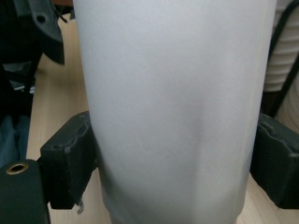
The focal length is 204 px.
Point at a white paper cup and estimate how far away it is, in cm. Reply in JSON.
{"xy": [169, 107], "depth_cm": 5.7}
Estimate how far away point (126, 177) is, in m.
0.07
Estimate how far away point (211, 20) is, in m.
0.05
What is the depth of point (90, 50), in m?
0.06
